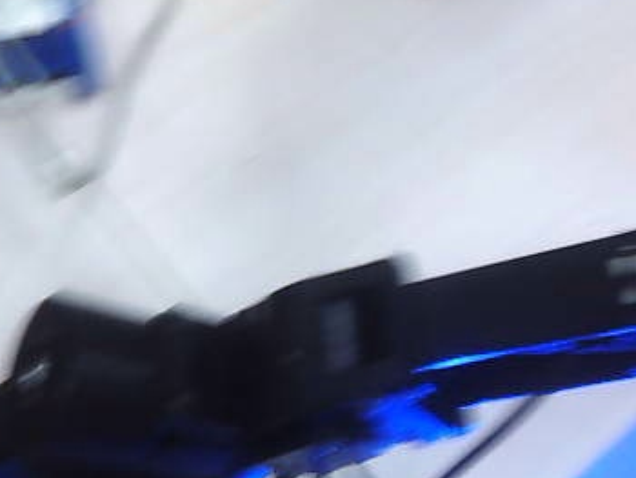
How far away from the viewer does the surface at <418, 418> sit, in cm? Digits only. 27.4
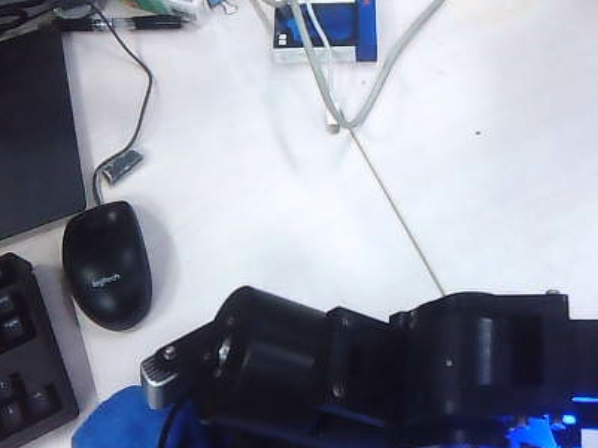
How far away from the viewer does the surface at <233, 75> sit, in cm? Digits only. 64.7
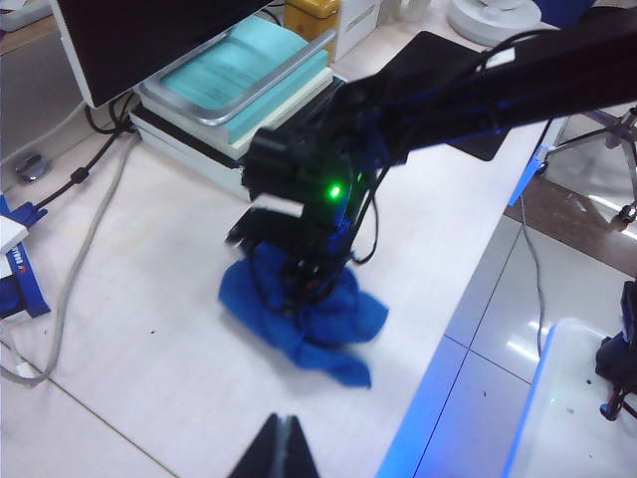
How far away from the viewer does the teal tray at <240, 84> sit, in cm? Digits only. 66.6
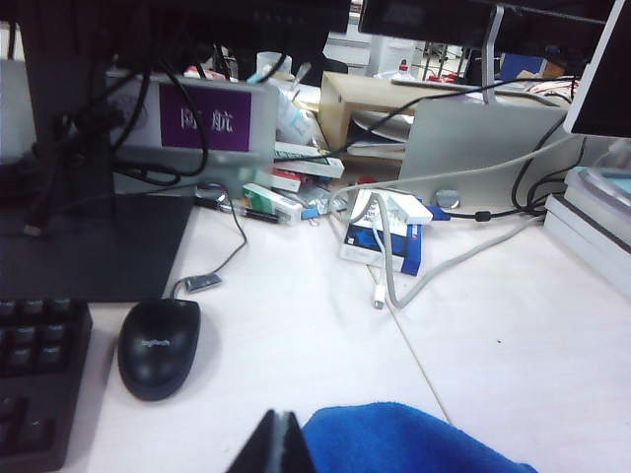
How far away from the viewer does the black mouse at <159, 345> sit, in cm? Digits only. 34.9
